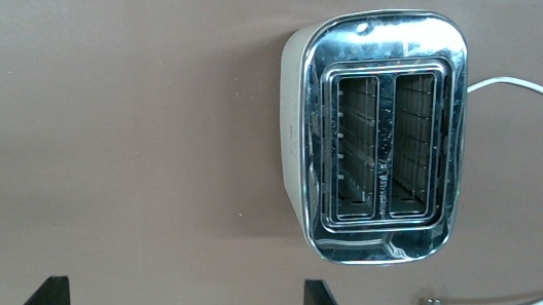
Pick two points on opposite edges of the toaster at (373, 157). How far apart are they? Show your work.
True span ≈ 24.3 cm
Edge pixels: (373, 11), (373, 263)
Span in pixels = 263 - 11 = 252 px
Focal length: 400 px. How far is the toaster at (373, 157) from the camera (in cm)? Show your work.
Distance = focal length · true span / span in pixels = 400 · 24.3 / 252 = 38.6 cm
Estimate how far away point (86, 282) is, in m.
0.61
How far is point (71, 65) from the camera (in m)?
0.54
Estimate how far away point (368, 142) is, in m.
0.39
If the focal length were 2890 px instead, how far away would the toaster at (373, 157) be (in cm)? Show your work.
Distance = focal length · true span / span in pixels = 2890 · 24.3 / 252 = 278.7 cm
